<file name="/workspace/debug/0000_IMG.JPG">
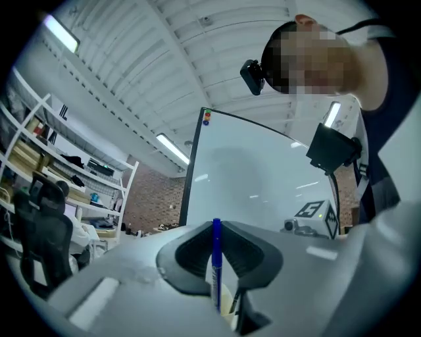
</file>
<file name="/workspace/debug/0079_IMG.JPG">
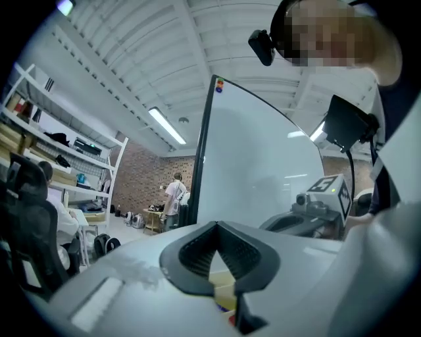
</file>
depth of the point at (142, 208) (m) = 2.71
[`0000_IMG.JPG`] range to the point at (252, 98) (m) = 1.34
